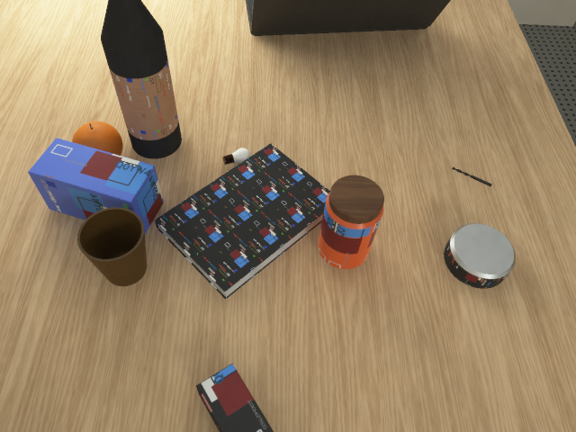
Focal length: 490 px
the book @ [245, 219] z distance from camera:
0.662 m
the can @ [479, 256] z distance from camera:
0.631 m
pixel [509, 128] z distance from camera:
0.822 m
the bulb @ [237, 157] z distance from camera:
0.729 m
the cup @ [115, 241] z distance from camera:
0.625 m
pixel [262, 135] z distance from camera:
0.783 m
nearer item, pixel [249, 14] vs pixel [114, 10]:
pixel [114, 10]
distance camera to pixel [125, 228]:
0.611 m
